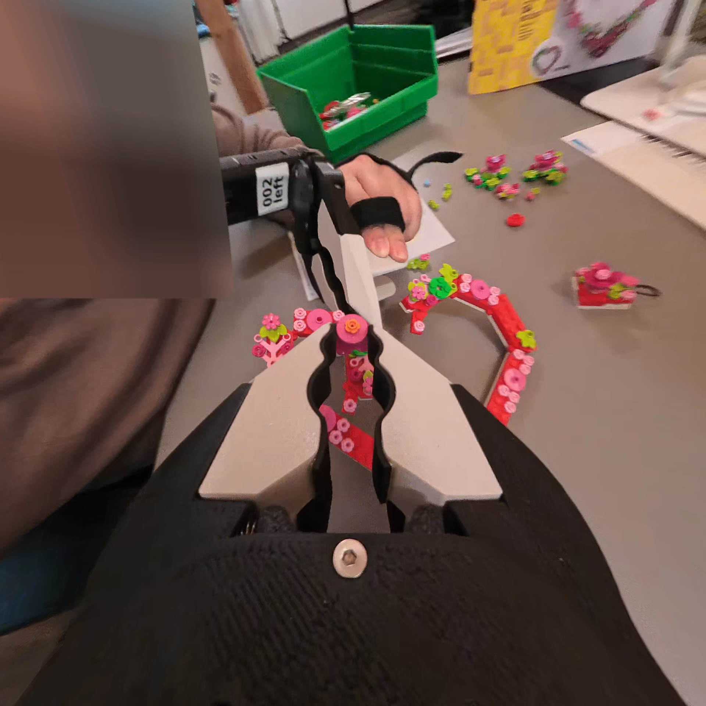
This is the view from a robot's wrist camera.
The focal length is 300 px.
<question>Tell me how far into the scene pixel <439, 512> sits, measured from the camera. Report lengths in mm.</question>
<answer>60 millimetres</answer>
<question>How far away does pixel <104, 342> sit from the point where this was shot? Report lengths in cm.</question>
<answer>25.6 centimetres</answer>
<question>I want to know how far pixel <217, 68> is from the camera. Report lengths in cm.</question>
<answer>295.6 centimetres</answer>
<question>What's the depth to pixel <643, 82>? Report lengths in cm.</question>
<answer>38.5 centimetres</answer>
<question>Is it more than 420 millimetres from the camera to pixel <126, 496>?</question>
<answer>no</answer>
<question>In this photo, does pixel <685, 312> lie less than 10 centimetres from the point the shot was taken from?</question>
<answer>no</answer>
